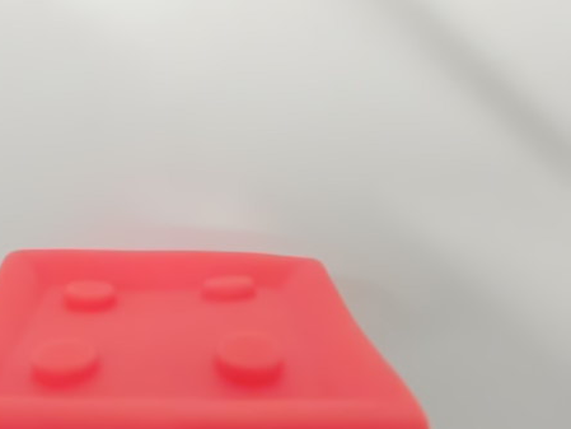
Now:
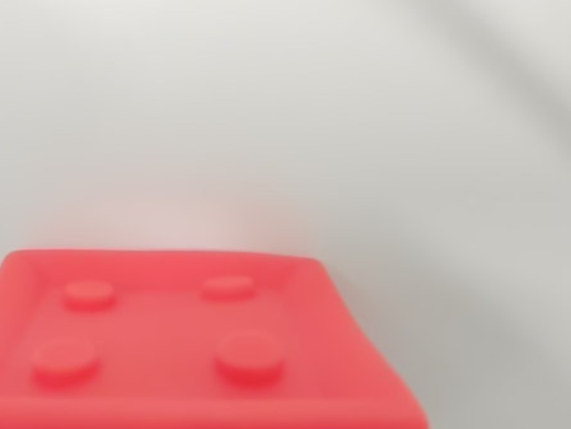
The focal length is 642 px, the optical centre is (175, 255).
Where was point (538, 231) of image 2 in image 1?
[469, 202]
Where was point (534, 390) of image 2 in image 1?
[470, 335]
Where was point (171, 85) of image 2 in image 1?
[169, 84]
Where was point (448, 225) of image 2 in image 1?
[395, 198]
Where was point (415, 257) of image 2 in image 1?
[369, 224]
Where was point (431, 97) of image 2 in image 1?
[380, 93]
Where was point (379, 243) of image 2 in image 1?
[340, 213]
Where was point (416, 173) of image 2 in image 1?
[369, 155]
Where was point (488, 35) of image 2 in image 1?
[425, 42]
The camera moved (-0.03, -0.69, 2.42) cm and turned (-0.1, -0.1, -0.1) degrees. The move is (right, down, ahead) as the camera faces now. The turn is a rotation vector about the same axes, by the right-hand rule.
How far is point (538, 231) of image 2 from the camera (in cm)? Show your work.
In image 1: (469, 202)
Lens distortion: small
Corrected for the turn = (469, 202) rotated by (0.1, 0.1, 0.1) degrees = (470, 201)
Disparity in x = 470 - 538 = -68 px
Pixels from centre = 470 - 175 = 295 px
Depth = (focal length * move right - pixels from centre * move ahead) / disparity = (642 * (-0.03) - 295 * 2.42) / (-68) = (-19.26 - 713.9) / (-68) = -733.16 / (-68) = 10.8 cm
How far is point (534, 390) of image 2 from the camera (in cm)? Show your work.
In image 1: (470, 335)
Lens distortion: small
Corrected for the turn = (470, 335) rotated by (0.1, 0.1, 0.1) degrees = (471, 334)
Disparity in x = 471 - 534 = -63 px
Pixels from centre = 471 - 175 = 296 px
Depth = (focal length * move right - pixels from centre * move ahead) / disparity = (642 * (-0.03) - 296 * 2.42) / (-63) = (-19.26 - 716.32) / (-63) = -735.58 / (-63) = 11.7 cm
